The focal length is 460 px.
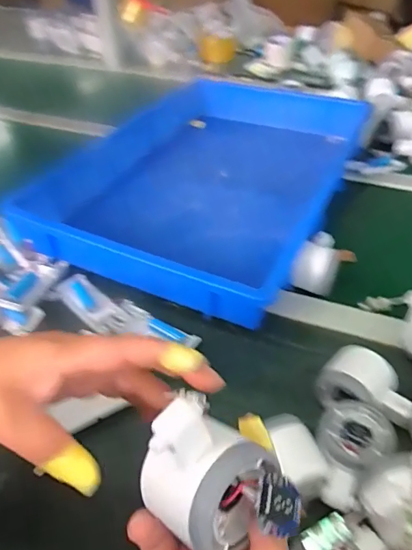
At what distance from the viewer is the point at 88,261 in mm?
597

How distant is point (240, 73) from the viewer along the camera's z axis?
1152mm

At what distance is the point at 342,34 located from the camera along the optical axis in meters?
1.100

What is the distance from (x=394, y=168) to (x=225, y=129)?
329 mm

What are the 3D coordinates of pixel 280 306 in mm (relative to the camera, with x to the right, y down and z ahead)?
(91, 38, 562)

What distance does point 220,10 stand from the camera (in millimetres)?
1264

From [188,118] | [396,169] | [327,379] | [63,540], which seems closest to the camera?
[63,540]

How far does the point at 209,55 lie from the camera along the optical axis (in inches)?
46.82

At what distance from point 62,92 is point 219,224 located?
3.615 ft

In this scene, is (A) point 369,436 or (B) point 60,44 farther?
(B) point 60,44

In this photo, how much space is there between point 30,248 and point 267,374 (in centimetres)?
34.0

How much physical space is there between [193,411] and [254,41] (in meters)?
1.199

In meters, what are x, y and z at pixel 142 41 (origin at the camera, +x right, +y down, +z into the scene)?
(-0.176, -0.651, 1.307)

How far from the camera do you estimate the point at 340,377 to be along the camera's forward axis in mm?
423

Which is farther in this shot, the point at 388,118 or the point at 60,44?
the point at 60,44

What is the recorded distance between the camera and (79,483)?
0.797 feet

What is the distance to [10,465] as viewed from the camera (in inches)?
16.37

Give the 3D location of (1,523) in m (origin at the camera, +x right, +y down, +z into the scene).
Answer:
(-0.169, 0.206, 0.385)

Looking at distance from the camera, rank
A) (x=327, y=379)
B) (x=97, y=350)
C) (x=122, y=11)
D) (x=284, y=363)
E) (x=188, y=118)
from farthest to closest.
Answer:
(x=122, y=11), (x=188, y=118), (x=284, y=363), (x=327, y=379), (x=97, y=350)

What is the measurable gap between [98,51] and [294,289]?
110.0cm

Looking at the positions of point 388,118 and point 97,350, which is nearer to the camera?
point 97,350

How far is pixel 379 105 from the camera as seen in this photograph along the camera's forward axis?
92.3cm

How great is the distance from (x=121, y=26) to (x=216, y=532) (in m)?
1.361
